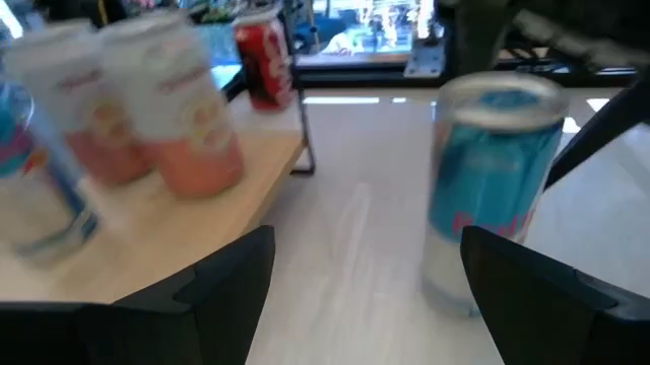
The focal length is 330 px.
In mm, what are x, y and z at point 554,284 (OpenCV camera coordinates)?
(46, 20, 66)

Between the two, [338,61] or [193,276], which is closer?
[193,276]

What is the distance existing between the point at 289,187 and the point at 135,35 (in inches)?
7.20

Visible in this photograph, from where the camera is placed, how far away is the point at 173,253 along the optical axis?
212mm

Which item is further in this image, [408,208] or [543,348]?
[408,208]

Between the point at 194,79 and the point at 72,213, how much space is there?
12.5 cm

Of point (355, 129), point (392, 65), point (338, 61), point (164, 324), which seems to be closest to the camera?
point (164, 324)

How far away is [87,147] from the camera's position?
256 millimetres

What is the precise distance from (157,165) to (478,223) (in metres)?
0.21

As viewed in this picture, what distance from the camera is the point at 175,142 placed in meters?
0.22

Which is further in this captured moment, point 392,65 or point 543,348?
point 392,65

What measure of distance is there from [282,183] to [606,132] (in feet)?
0.69

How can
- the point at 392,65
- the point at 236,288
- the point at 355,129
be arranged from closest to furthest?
the point at 236,288, the point at 355,129, the point at 392,65

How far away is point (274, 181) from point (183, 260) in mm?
90

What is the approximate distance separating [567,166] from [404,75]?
0.34 m

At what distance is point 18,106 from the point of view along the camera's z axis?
20.3 cm

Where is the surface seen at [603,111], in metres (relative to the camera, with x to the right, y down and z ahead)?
(0.141, -0.039, 0.167)

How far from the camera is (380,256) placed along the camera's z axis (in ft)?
0.81

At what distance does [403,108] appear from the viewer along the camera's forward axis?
1.413 feet

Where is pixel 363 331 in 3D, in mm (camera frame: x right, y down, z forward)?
(22, 90, 203)

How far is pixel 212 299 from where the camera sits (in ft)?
0.22

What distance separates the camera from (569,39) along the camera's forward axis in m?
0.18

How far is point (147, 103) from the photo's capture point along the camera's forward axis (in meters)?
0.20
